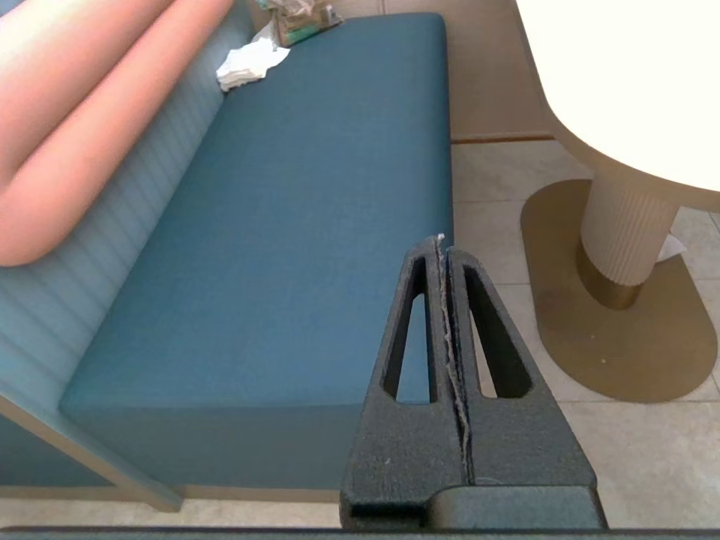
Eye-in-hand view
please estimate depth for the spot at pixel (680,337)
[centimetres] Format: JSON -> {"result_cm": 104.7}
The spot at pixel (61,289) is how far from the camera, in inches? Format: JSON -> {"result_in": 24.9}
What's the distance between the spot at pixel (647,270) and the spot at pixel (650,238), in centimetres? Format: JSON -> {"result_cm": 11.0}
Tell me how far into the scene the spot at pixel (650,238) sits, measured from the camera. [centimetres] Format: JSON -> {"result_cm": 94.6}
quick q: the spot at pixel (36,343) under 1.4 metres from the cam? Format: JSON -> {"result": true}
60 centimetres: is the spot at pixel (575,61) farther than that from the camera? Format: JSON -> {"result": false}
